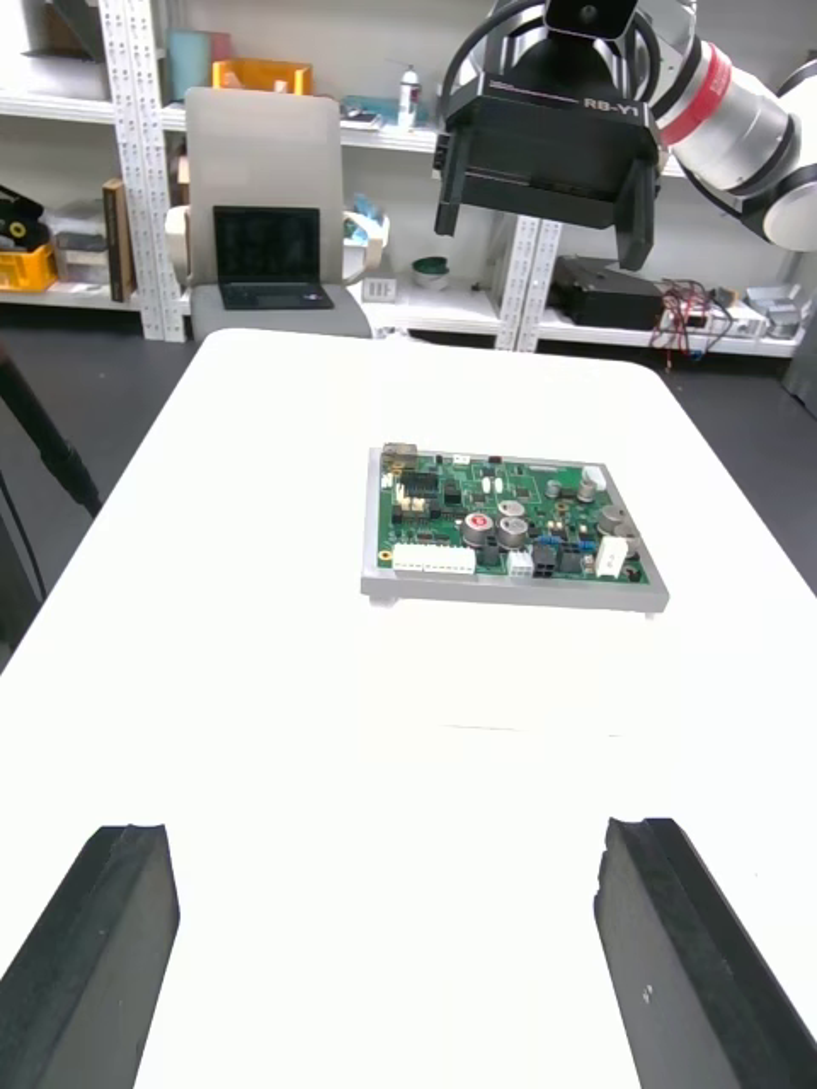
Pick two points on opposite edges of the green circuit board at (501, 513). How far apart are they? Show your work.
Physical size ≈ 17.9 cm
Edges: (380, 506), (631, 521)
Size in the image = sqrt((631 - 380)^2 + (521 - 506)^2) = 251 px
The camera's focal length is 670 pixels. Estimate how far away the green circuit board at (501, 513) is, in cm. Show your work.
Distance = focal length * physical size / size in the image = 670 * 17.9 / 251 = 47.8 cm
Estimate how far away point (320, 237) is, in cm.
187.2
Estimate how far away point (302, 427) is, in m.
0.86
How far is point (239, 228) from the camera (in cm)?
180.9
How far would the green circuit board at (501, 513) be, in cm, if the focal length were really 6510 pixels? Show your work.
Distance = focal length * physical size / size in the image = 6510 * 17.9 / 251 = 464.3 cm
